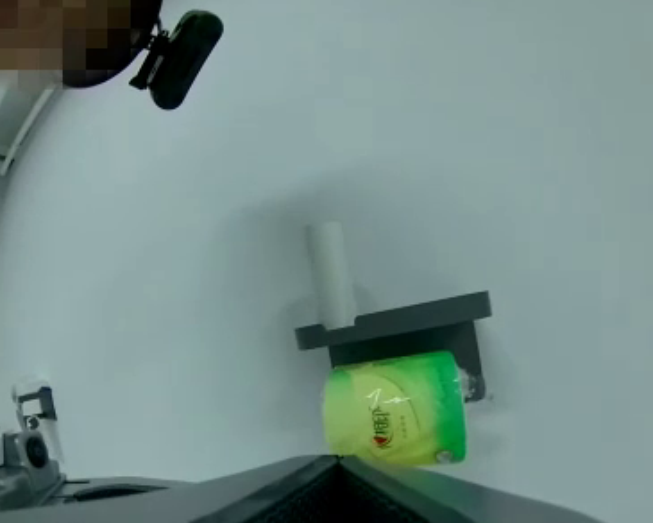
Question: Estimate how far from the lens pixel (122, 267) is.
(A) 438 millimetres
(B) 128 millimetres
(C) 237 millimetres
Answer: A

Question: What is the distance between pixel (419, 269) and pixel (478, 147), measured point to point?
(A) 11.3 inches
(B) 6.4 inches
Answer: B

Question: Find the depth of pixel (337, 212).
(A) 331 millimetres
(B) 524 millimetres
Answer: A

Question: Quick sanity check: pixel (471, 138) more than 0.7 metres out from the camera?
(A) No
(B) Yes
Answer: A

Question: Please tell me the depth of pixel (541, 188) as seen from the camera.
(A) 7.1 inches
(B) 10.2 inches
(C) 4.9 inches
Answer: B

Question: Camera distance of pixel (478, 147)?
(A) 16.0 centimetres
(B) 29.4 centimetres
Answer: B

